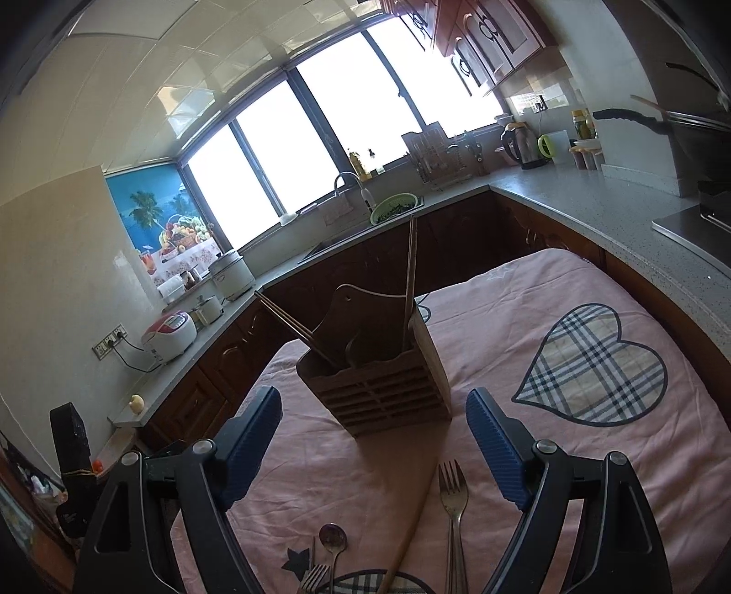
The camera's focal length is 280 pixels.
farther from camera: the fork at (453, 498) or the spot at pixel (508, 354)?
the spot at pixel (508, 354)
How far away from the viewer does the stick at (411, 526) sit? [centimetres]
21 centimetres
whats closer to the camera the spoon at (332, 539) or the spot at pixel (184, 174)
the spoon at (332, 539)
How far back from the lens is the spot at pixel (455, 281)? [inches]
57 inches
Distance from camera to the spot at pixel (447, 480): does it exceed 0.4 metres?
nope
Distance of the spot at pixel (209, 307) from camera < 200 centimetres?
yep
